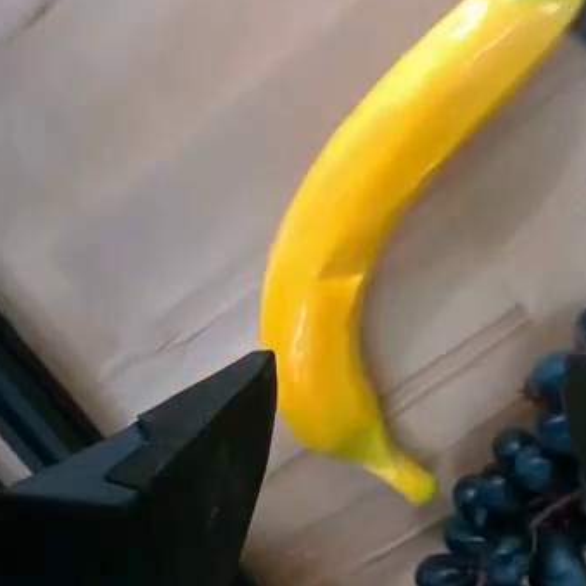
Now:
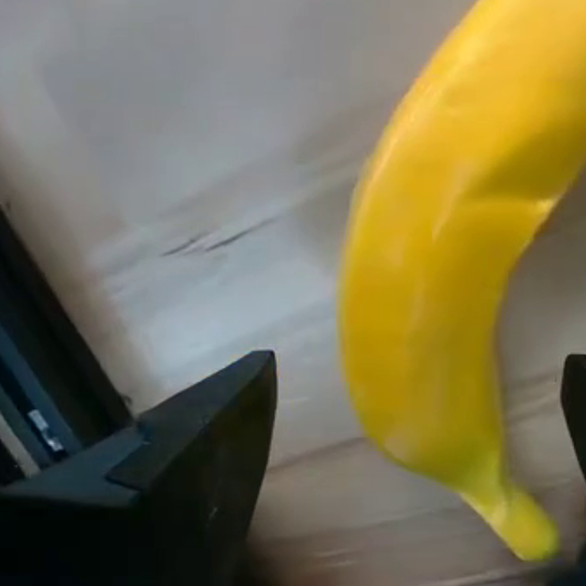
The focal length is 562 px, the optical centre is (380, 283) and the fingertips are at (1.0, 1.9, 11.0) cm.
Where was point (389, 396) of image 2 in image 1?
[305, 407]
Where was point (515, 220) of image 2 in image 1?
[343, 289]
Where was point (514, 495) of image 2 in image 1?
[402, 462]
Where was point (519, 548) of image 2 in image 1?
[409, 493]
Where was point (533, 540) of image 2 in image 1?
[417, 486]
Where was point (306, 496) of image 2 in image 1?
[273, 509]
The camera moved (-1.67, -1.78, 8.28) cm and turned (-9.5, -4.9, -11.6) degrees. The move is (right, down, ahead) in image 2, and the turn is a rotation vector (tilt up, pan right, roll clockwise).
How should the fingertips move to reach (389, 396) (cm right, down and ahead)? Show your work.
Same point in image 1: (305, 407)
Lens distortion: small
Corrected for the turn = (305, 407) rotated by (9.5, 4.9, 11.6) degrees = (341, 300)
Disparity in y = 300 − 396 = -96 px
Pixels from centre = 300 − 283 = 17 px
Depth = (focal length × move down − pixels from centre × move ahead) / disparity = (562 × (-1.78) − 17 × 8.28) / (-96) = (-1000.36 − 140.76) / (-96) = -1141.12 / (-96) = 11.9 cm
Right of the camera = (x − centre x) × depth / focal length = (389 − 380) × 11.9 / 562 = 0.2 cm
Down from the camera = (y − centre y) × depth / focal length = (396 − 283) × 11.9 / 562 = 2.4 cm
From the fingertips = (right, down, depth) − fingertips = (0.2, 2.4, 11.9) − (1.0, 1.9, 11.0) = (-0.8, 0.5, 0.9) cm
Between the fingers? maybe
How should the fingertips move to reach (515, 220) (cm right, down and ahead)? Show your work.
Same point in image 1: (343, 289)
Lens distortion: small
Corrected for the turn = (343, 289) rotated by (9.5, 4.9, 11.6) degrees = (400, 193)
Disparity in x = 400 − 515 = -115 px
Pixels from centre = 400 − 380 = 20 px
Depth = (focal length × move right − pixels from centre × move ahead) / disparity = (562 × (-1.67) − 20 × 8.28) / (-115) = (-938.54 − 165.6) / (-115) = -1104.14 / (-115) = 9.6 cm
Right of the camera = (x − centre x) × depth / focal length = (515 − 380) × 9.6 / 562 = 2.3 cm
Down from the camera = (y − centre y) × depth / focal length = (220 − 283) × 9.6 / 562 = -1.1 cm
From the fingertips = (right, down, depth) − fingertips = (2.3, -1.1, 9.6) − (1.0, 1.9, 11.0) = (1.3, -3.0, -1.4) cm
Between the fingers? no
